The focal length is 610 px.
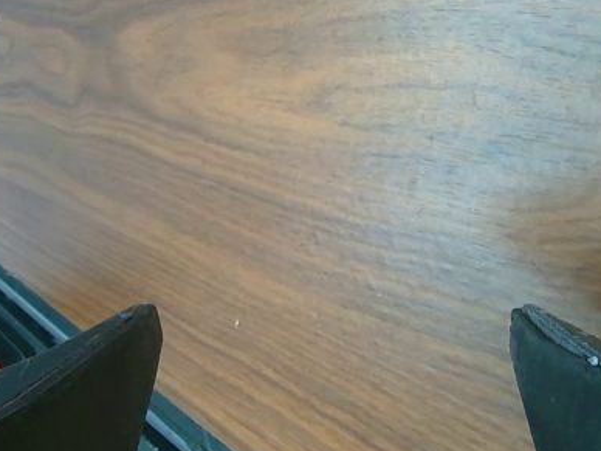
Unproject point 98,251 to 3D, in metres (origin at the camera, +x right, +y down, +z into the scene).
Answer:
(-0.124, 0.016, 0.381)

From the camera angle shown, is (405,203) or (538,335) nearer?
(538,335)

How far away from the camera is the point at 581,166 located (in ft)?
0.52

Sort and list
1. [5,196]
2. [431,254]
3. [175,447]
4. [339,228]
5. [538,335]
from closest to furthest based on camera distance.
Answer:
[538,335] < [431,254] < [339,228] < [175,447] < [5,196]

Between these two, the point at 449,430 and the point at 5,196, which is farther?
the point at 5,196

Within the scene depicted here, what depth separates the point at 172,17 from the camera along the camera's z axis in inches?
11.27

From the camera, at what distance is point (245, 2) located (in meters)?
0.25

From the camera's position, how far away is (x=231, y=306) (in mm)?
285

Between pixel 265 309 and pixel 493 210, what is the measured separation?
122 mm

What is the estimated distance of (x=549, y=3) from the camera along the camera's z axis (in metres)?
0.16

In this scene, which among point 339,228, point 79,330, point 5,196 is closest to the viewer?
point 339,228

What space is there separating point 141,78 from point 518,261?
0.22 meters

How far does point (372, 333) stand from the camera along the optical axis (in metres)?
0.22

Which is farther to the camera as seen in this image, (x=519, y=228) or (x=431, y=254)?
(x=431, y=254)

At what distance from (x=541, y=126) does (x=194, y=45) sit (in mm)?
168

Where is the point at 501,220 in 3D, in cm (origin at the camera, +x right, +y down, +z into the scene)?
(5.9, -0.1, 17.7)

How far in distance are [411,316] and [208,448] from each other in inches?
6.79

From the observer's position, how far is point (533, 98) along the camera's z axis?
0.540 ft

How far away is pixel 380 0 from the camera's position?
0.650 ft

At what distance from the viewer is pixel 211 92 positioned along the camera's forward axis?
10.72 inches

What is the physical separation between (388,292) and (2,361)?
42.7cm

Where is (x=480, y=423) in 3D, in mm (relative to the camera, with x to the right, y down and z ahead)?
(59, 64, 193)

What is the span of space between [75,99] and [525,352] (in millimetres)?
319
